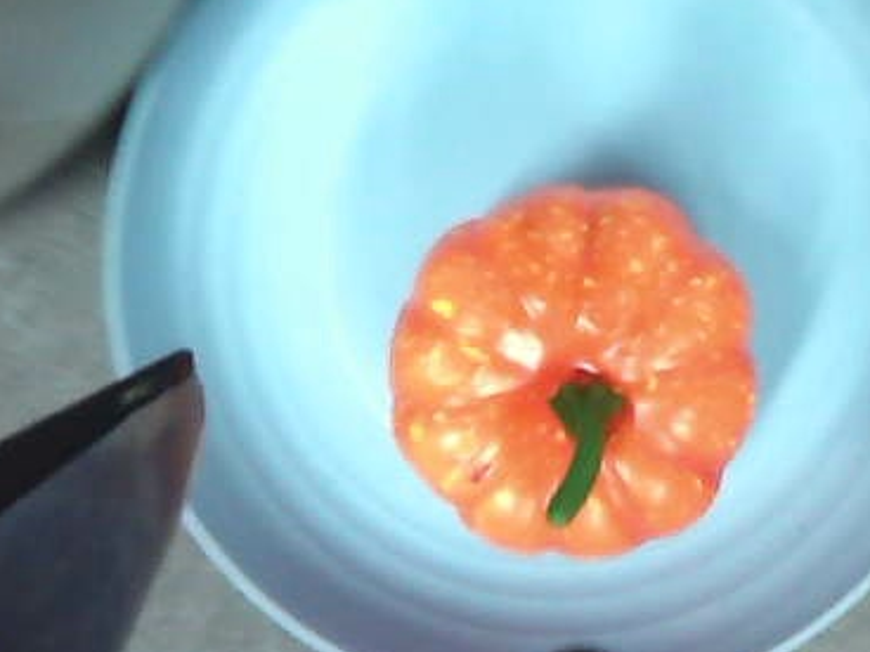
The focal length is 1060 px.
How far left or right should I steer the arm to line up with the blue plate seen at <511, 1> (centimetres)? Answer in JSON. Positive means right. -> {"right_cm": -1.3}
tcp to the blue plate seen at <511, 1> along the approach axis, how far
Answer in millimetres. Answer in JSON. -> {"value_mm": 149}
